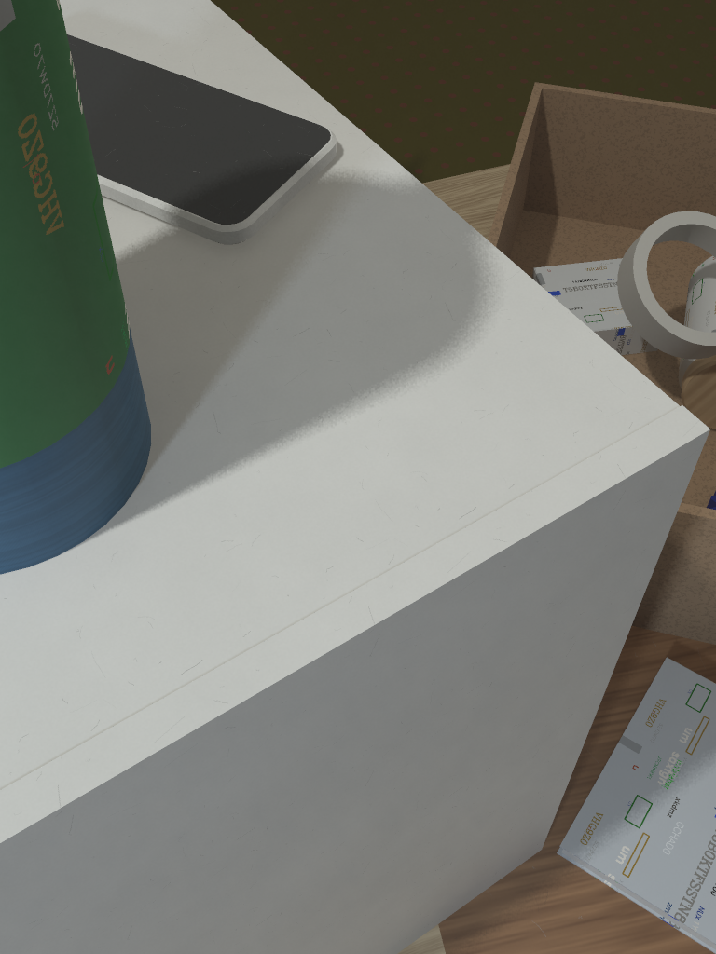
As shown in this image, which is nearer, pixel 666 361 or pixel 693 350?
pixel 693 350

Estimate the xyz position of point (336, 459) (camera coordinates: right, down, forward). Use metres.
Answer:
(-0.006, -0.005, 0.305)

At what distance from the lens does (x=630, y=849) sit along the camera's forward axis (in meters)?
0.574

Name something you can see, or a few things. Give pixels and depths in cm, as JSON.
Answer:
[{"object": "phone", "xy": [192, 146], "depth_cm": 38.6}]

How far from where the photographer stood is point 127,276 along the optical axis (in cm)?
35.4

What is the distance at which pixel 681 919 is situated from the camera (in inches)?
21.72

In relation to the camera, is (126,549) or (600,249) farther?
(600,249)

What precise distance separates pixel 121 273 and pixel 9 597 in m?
0.127

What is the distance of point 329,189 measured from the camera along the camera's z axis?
0.384 metres

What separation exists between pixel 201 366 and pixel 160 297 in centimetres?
3.5

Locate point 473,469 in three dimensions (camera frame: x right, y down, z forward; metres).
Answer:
(0.033, -0.002, 0.304)

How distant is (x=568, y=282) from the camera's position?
82.6 cm

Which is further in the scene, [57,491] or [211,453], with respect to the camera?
[211,453]

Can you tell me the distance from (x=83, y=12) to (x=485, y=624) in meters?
0.323

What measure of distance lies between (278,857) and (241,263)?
0.196 m

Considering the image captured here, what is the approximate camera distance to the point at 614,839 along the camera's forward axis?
57.7 cm

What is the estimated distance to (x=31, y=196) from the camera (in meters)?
0.212

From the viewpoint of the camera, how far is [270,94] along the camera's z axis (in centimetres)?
42.2
